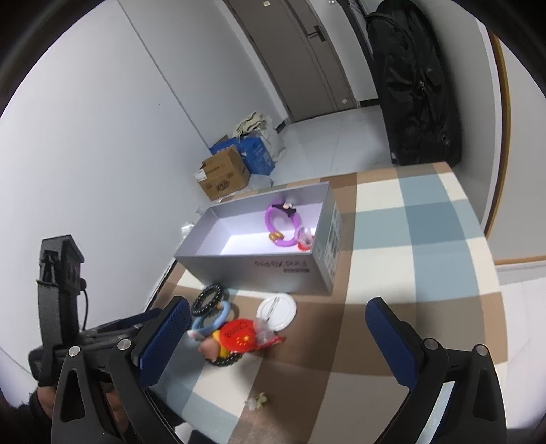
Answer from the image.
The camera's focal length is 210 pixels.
If I'm looking through this camera, how far away is the spot at (x=141, y=179), in centimeters? Just the number. Answer: 90.3
does the spot at (x=341, y=138) exceed 350 centimeters in distance from the camera Answer: no
If I'm looking through this camera, how far away is the spot at (x=99, y=203), in centimeters? Just the number. Answer: 70.1
Distance of the spot at (x=108, y=214) relative to the spot at (x=99, y=203), in centimeters? Just the number. Answer: 7.8
